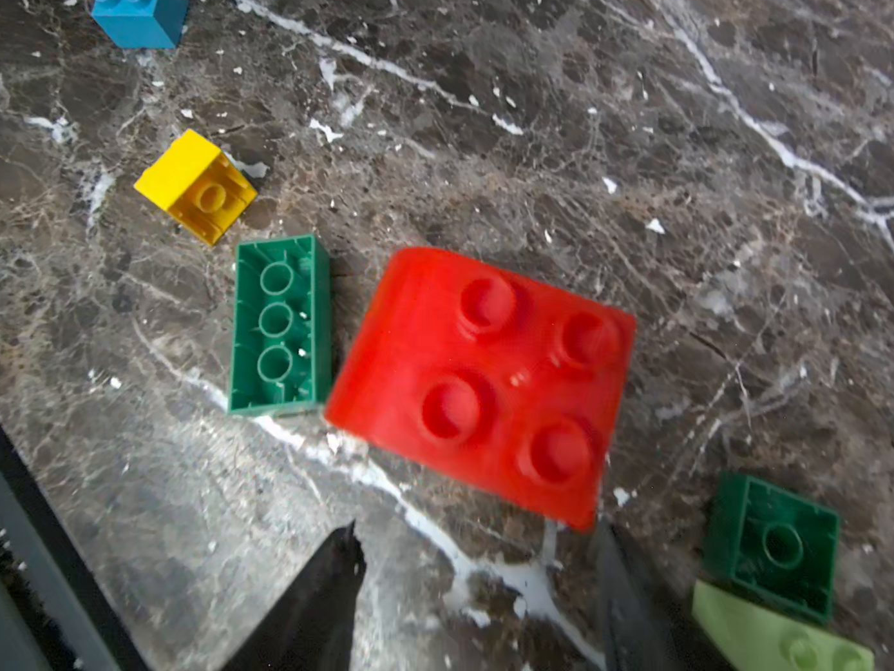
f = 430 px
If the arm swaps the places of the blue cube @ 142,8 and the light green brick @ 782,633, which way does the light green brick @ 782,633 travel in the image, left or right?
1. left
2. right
1. left
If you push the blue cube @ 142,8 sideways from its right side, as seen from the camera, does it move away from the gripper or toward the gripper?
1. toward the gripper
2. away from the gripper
2. away from the gripper
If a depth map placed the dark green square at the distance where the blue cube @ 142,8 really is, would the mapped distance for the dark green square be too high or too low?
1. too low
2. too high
2. too high
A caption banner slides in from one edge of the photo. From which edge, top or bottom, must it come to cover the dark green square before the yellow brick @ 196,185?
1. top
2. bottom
2. bottom
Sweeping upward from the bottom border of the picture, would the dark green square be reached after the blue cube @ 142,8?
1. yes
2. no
2. no
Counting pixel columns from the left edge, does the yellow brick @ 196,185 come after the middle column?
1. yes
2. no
2. no
